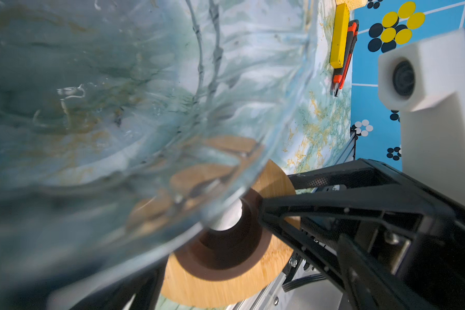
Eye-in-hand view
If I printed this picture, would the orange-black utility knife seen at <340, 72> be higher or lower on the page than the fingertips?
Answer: higher
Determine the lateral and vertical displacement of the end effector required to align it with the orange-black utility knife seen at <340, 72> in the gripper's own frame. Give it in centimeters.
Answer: 16.5cm to the right, 5.3cm up
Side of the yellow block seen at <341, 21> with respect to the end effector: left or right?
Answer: right
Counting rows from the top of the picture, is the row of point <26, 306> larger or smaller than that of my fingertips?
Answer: larger
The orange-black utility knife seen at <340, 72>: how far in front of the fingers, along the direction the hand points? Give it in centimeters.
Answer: about 27.5cm
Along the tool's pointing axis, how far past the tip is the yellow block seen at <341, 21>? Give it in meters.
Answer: about 0.284m
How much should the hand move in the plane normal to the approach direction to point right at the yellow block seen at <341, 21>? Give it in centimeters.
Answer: 15.5cm to the right, 12.9cm up
